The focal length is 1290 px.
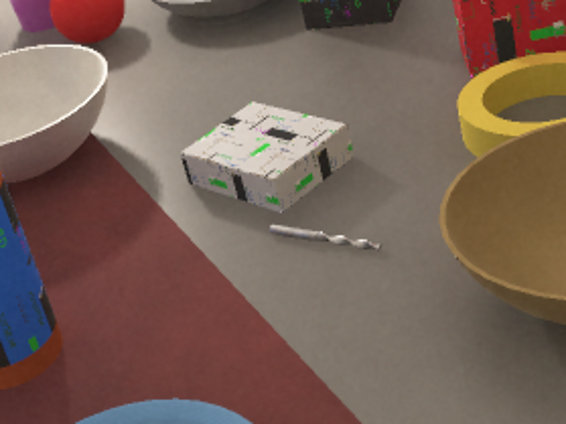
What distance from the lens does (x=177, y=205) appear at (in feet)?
2.831

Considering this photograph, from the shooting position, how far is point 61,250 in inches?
33.25

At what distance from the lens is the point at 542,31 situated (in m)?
0.905

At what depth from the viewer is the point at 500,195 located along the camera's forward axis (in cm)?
74.2

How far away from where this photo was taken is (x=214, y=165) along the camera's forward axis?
0.850 m
